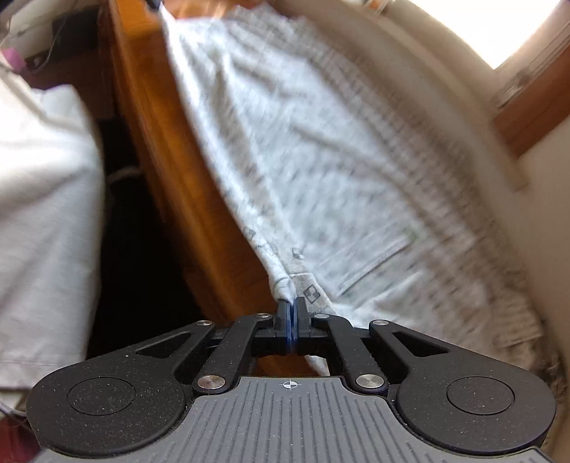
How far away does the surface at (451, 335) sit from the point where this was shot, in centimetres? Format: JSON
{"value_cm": 24.3}
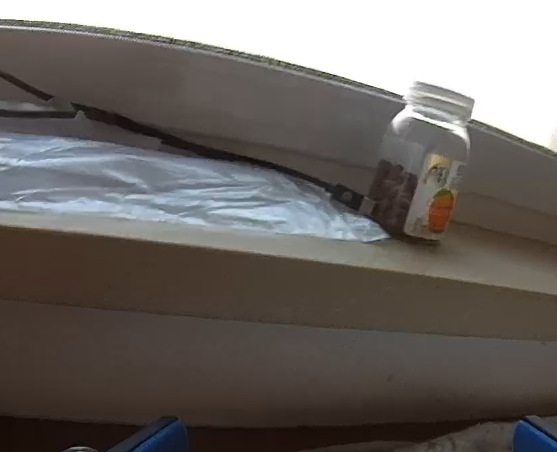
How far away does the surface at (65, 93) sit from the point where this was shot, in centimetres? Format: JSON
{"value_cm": 27.3}
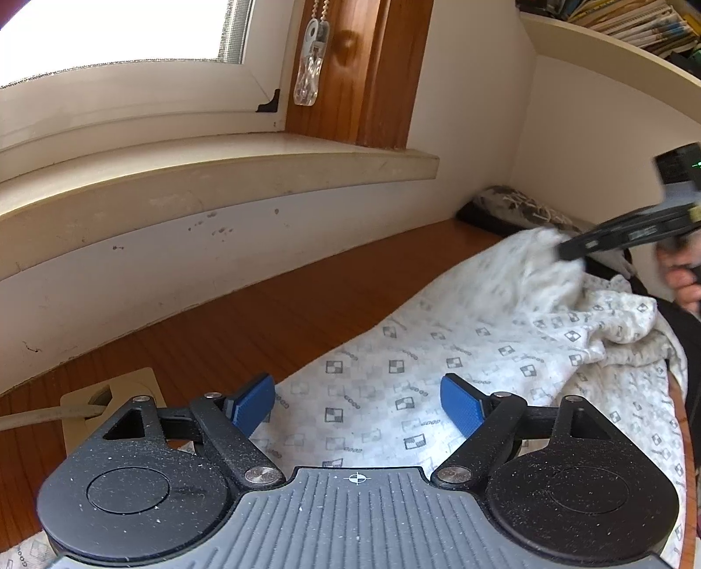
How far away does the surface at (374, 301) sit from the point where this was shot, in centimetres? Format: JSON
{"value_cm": 27.5}
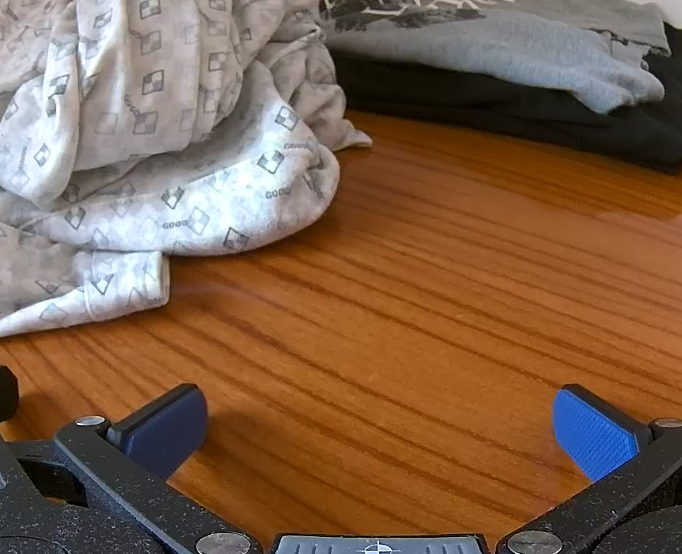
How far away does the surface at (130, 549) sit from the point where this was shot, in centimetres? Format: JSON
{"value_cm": 5.7}
